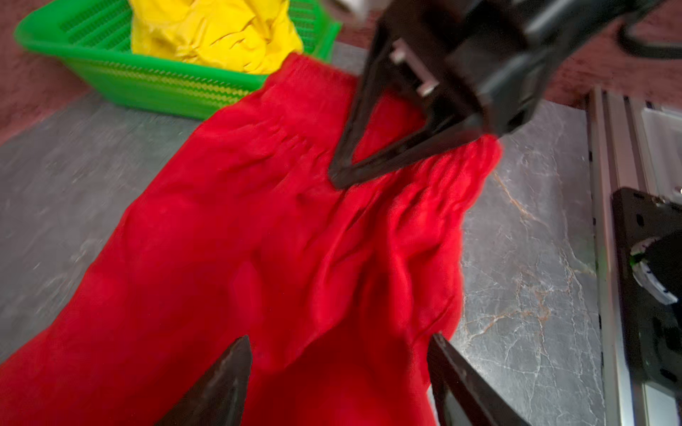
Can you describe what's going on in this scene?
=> A black robotic gripper is over a piece of red fabric with a gathered band, which is spread across a grey, marble-patterned surface. Behind it sits a green plastic basket with yellow cloth inside, and a metal rail runs along the right side. Two dark gripper tips also poke in from the bottom edge.
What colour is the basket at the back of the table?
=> Bright green
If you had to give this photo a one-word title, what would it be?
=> Laundry
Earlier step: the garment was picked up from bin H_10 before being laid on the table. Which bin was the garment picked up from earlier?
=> The garment was picked up from bin H_10.
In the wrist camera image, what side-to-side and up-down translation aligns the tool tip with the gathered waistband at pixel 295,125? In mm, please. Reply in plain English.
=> In the wrist camera view, aligning the jaws with the gathered waistband at pixel 295,125 takes a move of 25 mm to the left and 65 mm up.
